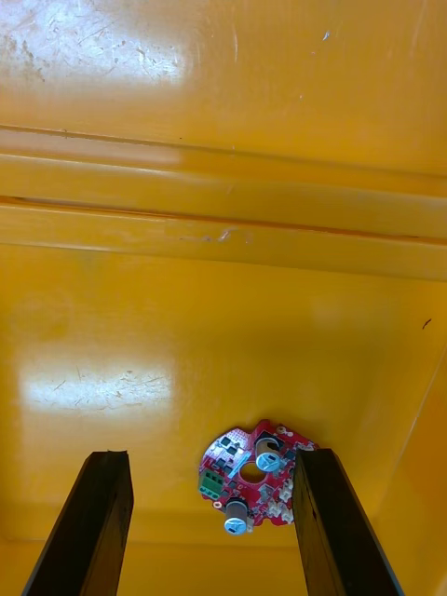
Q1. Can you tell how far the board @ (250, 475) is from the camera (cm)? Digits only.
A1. 26.2

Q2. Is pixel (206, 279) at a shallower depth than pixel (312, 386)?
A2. yes

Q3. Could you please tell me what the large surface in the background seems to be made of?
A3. It seems to be made of a hard, glossy material, such as painted metal or plastic.

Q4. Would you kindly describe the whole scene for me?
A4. The camera looks at a shiny yellow-orange surface with a ridge running across it and some scuffs and scratches. A red, rounded circuit board with cylindrical components and a green connector lies near the bottom. Two dark gripper fingers reach in from the bottom edge, on either side of the board.

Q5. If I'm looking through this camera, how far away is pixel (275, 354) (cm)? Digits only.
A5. 22.9

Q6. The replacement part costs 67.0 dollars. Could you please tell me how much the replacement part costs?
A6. The replacement part costs 67.0 dollars.

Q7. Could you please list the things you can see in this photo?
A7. I can see a glossy yellow-orange surface with a raised ridge, a red circuit board with electronic components, and two dark gripper fingers.

